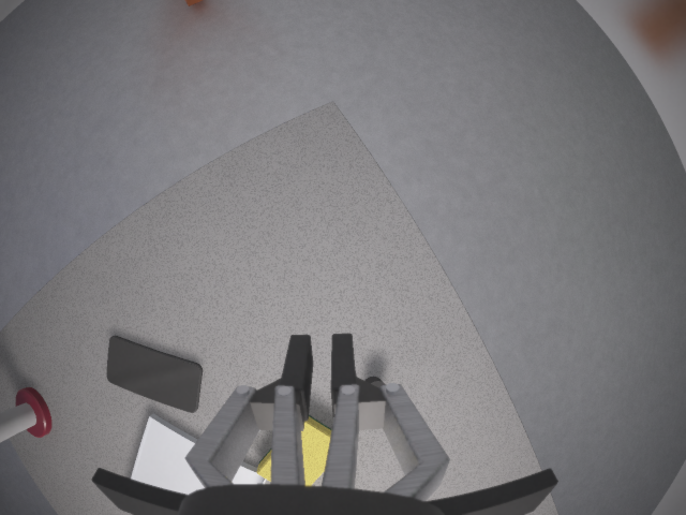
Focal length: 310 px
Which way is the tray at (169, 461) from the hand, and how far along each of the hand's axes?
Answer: 238 millimeters to the left; 299 millimeters down; 99 millimeters forward
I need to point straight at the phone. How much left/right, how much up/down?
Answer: 238 millimeters to the left; 172 millimeters down
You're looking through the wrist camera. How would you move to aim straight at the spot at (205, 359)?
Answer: 166 millimeters to the left; 157 millimeters down
